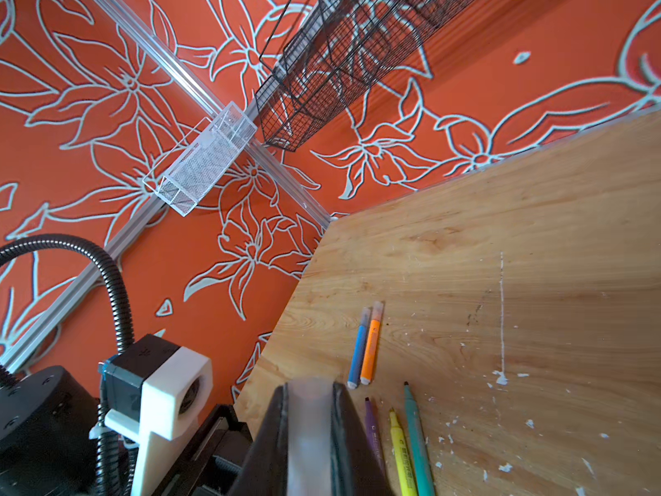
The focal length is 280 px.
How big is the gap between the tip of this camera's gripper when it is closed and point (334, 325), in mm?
499

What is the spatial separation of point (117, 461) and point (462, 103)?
61.8cm

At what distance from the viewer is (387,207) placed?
2.358 feet

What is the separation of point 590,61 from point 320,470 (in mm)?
570

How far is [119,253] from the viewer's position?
23.24 inches

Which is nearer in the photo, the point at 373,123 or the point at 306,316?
the point at 373,123

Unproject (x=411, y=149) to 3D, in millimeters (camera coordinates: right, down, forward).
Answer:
(176, -206, 625)

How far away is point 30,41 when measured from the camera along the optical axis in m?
0.540

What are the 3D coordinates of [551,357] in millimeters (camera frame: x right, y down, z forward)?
(222, 103, 302)

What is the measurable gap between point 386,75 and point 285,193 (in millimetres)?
466

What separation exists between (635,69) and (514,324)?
0.360 metres

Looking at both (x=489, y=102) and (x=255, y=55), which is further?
(x=255, y=55)

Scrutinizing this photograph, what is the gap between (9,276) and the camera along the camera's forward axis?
48.7cm

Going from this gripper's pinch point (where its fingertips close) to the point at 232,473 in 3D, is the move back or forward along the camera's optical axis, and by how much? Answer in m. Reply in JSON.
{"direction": "forward", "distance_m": 0.076}

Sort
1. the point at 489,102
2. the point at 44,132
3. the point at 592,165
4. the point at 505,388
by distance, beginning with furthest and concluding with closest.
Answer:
the point at 44,132 > the point at 489,102 > the point at 592,165 > the point at 505,388

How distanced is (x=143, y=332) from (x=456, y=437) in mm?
638

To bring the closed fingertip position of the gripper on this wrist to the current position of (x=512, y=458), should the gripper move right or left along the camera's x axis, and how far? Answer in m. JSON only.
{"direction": "right", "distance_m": 0.175}

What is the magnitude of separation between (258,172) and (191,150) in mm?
278

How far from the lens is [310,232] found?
93.3cm

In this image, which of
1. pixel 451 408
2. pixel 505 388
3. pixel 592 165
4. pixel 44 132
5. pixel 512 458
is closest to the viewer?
pixel 512 458

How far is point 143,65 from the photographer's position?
2.214 ft

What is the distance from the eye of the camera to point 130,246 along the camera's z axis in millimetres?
615

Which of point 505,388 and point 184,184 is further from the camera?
point 184,184

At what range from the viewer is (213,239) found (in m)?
0.735

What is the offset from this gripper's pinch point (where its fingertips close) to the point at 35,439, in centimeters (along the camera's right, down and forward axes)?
(-16.8, 5.9, 6.1)

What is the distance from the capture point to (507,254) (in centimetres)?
40.5

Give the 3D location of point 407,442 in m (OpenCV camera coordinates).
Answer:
(0.090, 0.216, 0.345)
